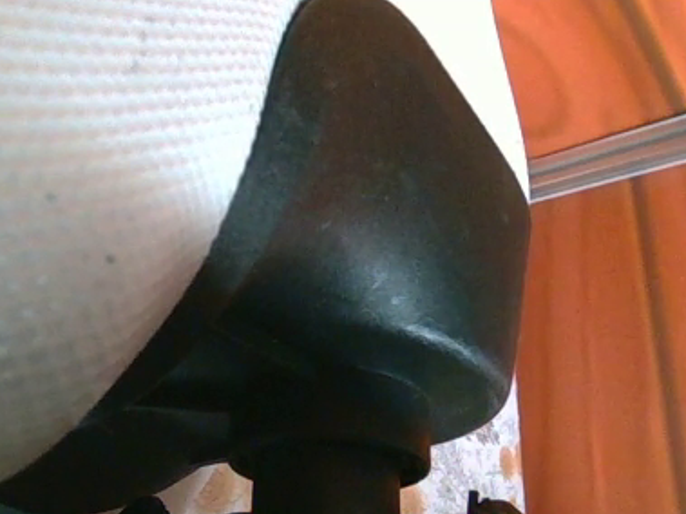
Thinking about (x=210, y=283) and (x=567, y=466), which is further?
(x=567, y=466)

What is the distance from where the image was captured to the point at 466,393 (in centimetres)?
8.8

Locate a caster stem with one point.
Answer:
[332, 491]

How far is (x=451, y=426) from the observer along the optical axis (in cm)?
9.5

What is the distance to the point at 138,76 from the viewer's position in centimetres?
5.8

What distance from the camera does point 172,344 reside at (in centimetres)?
6.7

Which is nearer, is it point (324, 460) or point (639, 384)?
point (324, 460)

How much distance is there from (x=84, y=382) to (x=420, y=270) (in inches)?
1.49

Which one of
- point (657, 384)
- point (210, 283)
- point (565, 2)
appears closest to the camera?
point (210, 283)

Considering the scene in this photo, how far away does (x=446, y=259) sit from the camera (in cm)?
8.2

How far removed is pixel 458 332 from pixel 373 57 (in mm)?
32

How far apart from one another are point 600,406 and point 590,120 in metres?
0.28

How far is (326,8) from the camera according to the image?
7.8 cm

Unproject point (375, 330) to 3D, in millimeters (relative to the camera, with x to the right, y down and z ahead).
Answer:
(3, 8, 76)

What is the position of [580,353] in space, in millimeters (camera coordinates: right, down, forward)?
(235, 97, 711)

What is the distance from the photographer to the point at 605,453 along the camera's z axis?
0.67 m

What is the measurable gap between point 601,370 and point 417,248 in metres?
0.67

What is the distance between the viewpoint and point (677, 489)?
2.044ft
